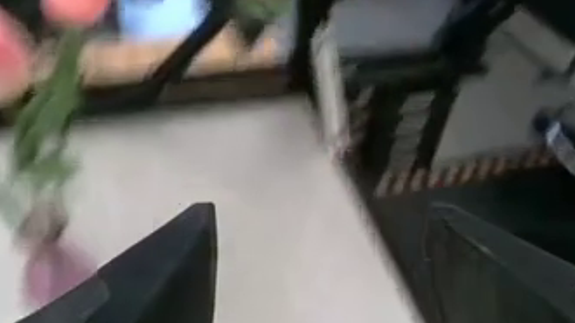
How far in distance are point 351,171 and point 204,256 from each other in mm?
579

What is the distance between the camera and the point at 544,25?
98.78 inches

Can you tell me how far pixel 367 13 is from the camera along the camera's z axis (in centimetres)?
252.0

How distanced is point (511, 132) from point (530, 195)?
393mm

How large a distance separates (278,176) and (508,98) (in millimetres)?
1832

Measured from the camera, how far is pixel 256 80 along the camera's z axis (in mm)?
750

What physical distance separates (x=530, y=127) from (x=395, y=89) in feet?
4.992

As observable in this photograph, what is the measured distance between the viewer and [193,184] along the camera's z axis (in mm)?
623

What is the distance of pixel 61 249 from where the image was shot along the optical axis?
1.422 ft

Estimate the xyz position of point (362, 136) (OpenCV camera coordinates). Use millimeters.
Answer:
(110, -38, 842)

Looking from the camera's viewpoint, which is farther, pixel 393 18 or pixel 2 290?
pixel 393 18

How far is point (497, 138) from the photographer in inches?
80.47

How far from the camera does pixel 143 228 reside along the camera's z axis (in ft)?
1.886

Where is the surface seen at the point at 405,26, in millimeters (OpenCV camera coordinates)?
(515, -590, 2454)

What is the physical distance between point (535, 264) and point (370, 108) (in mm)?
728

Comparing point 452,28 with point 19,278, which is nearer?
point 19,278

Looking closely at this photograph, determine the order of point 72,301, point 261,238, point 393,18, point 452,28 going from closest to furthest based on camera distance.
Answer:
point 72,301 < point 261,238 < point 452,28 < point 393,18

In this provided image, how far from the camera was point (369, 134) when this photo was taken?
2.717ft

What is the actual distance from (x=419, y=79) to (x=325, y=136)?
0.180m

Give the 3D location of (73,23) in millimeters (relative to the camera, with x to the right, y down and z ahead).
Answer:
(-114, -74, 292)

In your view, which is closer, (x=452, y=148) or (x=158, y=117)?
(x=158, y=117)

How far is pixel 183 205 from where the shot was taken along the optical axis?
60.1 centimetres

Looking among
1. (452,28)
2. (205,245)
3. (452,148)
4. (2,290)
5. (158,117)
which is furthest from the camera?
(452,148)
